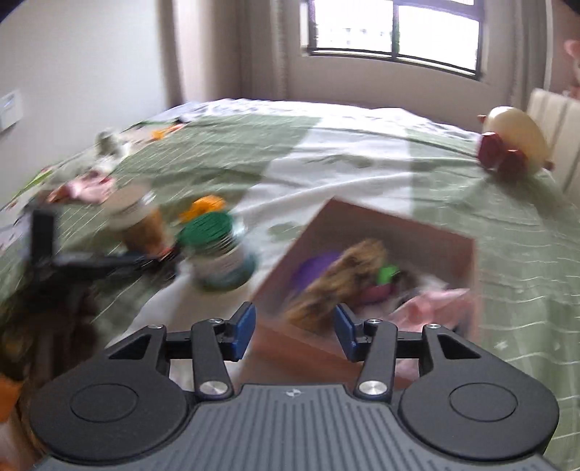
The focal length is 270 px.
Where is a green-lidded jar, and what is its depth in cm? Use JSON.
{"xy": [212, 239], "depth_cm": 26.7}
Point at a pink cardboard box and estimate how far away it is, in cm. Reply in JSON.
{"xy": [444, 254], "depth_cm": 29.5}
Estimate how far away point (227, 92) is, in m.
1.957
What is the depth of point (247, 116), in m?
0.963
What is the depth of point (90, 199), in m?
0.502
